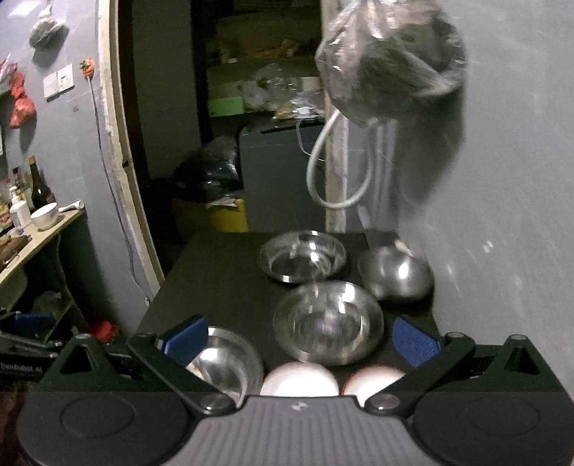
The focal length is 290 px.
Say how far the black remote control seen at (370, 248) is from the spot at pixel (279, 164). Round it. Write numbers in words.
not in this picture
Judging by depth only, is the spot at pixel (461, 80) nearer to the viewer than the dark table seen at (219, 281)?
yes
